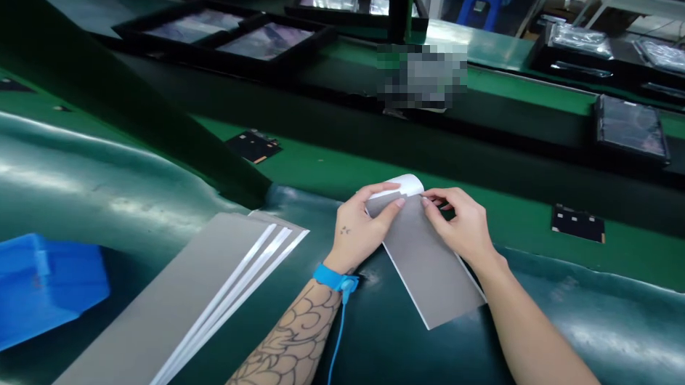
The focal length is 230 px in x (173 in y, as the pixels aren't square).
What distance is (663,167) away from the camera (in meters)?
0.31

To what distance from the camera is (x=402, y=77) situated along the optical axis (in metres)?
0.55

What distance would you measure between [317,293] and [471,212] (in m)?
0.22

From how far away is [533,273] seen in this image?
26.6cm

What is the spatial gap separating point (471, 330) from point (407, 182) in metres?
0.28

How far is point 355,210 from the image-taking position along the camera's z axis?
0.991ft

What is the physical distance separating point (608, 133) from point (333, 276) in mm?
657

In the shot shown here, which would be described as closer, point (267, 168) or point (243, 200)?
point (243, 200)

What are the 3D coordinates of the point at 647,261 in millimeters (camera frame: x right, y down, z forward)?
(487, 152, 233)

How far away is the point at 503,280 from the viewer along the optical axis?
233 mm

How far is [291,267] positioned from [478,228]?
0.27m

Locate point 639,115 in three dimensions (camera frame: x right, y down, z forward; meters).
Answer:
(0.690, -0.248, 0.350)

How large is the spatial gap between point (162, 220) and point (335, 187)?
25.8 centimetres

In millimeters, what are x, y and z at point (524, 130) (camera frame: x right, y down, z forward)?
(404, -191, 422)

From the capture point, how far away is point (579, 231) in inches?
11.16

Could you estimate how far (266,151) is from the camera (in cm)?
49.2

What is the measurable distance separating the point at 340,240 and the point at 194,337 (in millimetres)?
220

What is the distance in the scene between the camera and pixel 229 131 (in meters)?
0.53

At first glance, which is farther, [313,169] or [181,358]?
[313,169]

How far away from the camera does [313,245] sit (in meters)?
0.38
